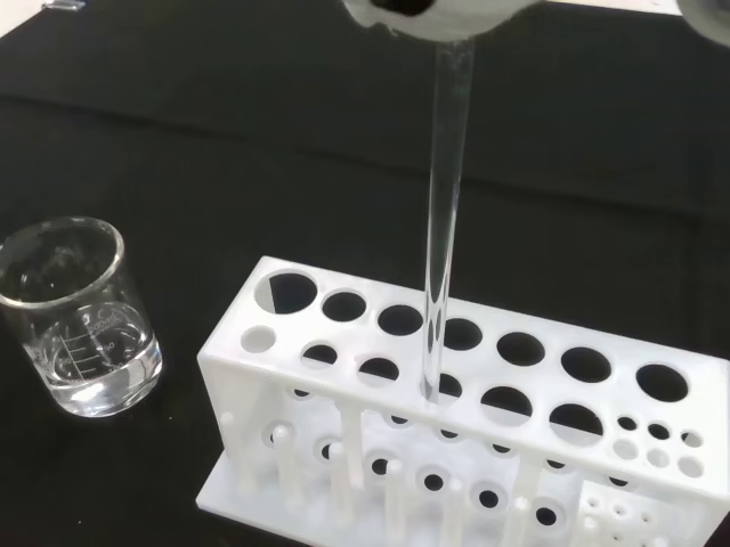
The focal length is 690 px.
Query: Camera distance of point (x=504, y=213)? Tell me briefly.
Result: Close to 52.0 cm.
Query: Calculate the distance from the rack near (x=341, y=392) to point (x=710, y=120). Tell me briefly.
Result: Approximately 46.2 cm.
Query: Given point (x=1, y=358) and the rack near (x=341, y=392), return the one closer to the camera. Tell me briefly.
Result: Should be the rack near (x=341, y=392).
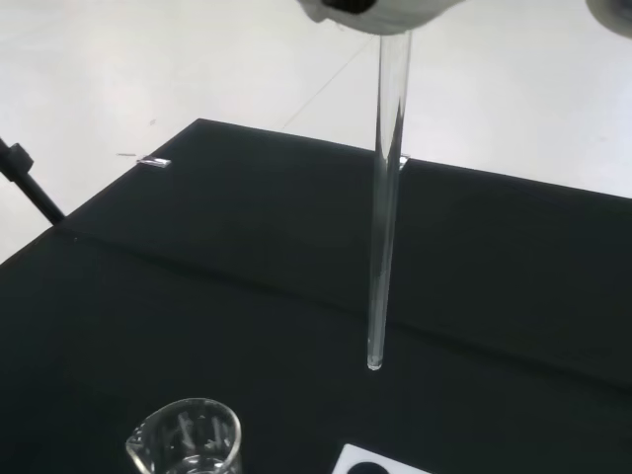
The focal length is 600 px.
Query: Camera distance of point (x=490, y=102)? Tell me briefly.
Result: Close to 265.5 cm.
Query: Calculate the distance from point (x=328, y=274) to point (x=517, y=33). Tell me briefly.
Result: Approximately 309.5 cm.
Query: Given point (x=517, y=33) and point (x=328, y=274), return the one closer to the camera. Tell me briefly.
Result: Should be point (x=328, y=274).
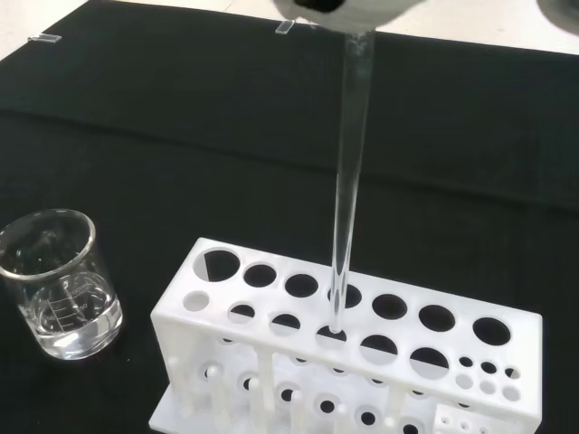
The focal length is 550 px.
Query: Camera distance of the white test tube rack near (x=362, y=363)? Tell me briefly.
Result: Close to 31.4 cm.
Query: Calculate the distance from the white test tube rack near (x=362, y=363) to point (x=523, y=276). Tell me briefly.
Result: Approximately 22.7 cm.
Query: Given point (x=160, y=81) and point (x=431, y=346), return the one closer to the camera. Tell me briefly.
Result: Should be point (x=431, y=346).
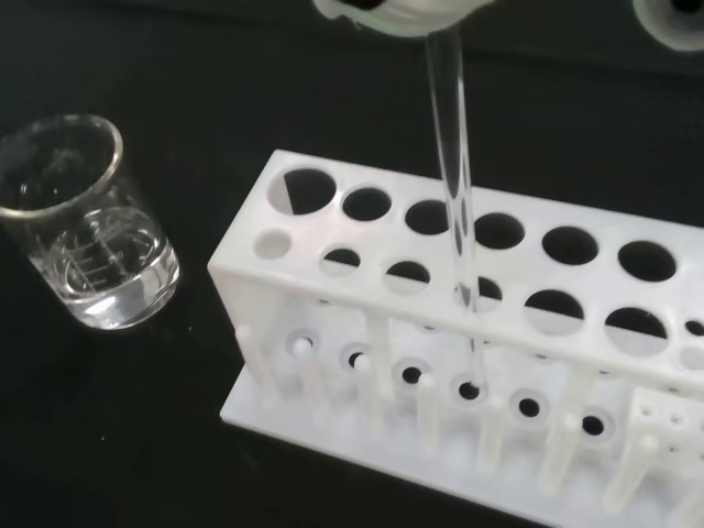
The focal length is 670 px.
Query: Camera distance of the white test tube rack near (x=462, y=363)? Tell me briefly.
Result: Close to 33.4 cm.
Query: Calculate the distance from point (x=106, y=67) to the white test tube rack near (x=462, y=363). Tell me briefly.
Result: Approximately 36.7 cm.
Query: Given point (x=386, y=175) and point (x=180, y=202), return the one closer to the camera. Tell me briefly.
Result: Should be point (x=386, y=175).
